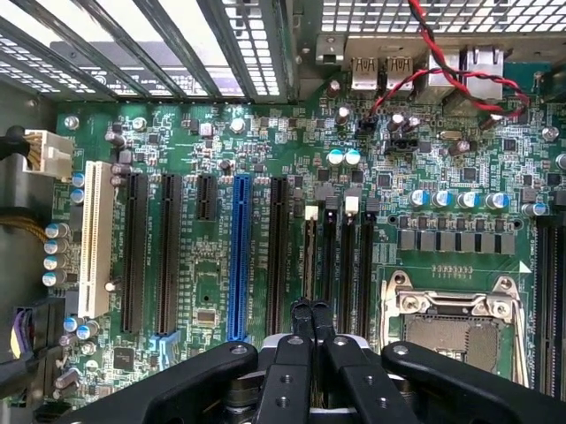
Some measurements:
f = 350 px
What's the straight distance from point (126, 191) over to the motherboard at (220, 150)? About 2.2 in apart.
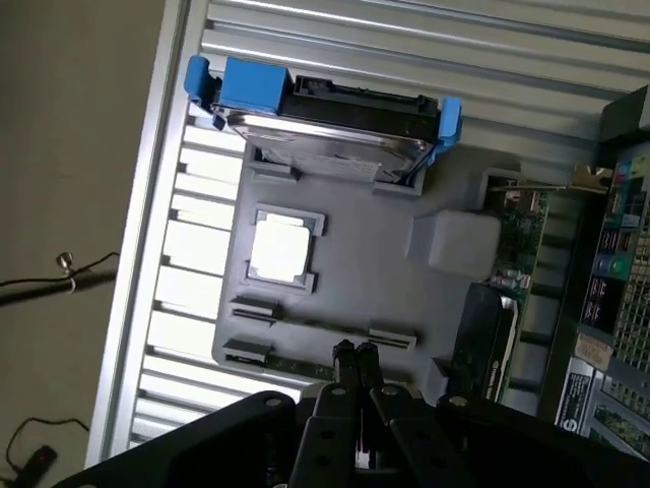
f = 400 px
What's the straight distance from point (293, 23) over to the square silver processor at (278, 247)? About 7.2 in apart.
